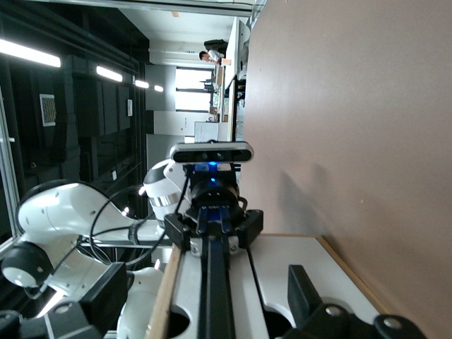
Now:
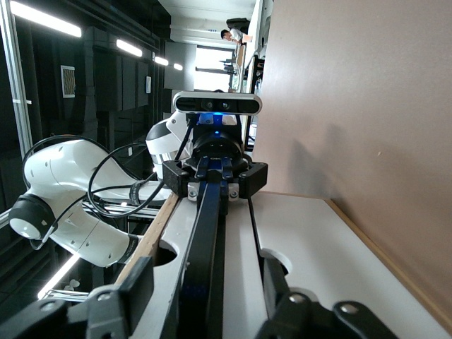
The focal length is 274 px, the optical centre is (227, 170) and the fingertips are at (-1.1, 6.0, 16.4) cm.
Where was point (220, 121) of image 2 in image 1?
[215, 168]
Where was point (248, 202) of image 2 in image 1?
[247, 250]
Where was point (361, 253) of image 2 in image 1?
[355, 298]
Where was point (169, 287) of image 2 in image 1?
out of view
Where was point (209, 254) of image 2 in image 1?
[226, 329]
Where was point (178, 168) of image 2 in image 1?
[180, 223]
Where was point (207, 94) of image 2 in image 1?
[201, 146]
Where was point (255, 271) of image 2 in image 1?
[263, 330]
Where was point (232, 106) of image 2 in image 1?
[225, 156]
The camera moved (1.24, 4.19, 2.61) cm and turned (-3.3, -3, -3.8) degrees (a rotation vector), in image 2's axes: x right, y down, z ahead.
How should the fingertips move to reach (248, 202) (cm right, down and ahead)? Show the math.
Match in image 1: (247, 250)
Lens distortion: small
Without the rotation = (247, 250) rotated by (3.3, 3, 3.8) degrees = (256, 235)
Disparity in y = 235 − 202 = 33 px
Pixels from centre = 235 − 170 = 65 px
Depth = (focal length × move down − pixels from centre × move ahead) / disparity = (274 × 4.19 − 65 × 2.61) / 33 = (1148.06 − 169.65) / 33 = 978.41 / 33 = 29.6 cm
Right of the camera = (x − centre x) × depth / focal length = (248 − 227) × 29.6 / 274 = 2.3 cm
Down from the camera = (y − centre y) × depth / focal length = (202 − 170) × 29.6 / 274 = 3.5 cm
From the fingertips = (right, down, depth) − fingertips = (2.3, 3.5, 29.6) − (-1.1, 6.0, 16.4) = (3.4, -2.5, 13.2) cm
Between the fingers? no
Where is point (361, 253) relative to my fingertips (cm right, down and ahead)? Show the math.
Match in image 1: (355, 298)
Lens distortion: small
Without the rotation = (355, 298) rotated by (3.3, 3, 3.8) degrees = (361, 291)
Disparity in y = 291 − 253 = 38 px
Pixels from centre = 291 − 170 = 121 px
Depth = (focal length × move down − pixels from centre × move ahead) / disparity = (274 × 4.19 − 121 × 2.61) / 38 = (1148.06 − 315.81) / 38 = 832.25 / 38 = 21.9 cm
Right of the camera = (x − centre x) × depth / focal length = (361 − 227) × 21.9 / 274 = 10.7 cm
Down from the camera = (y − centre y) × depth / focal length = (253 − 170) × 21.9 / 274 = 6.6 cm
From the fingertips = (right, down, depth) − fingertips = (10.7, 6.6, 21.9) − (-1.1, 6.0, 16.4) = (11.8, 0.6, 5.5) cm
Between the fingers? no
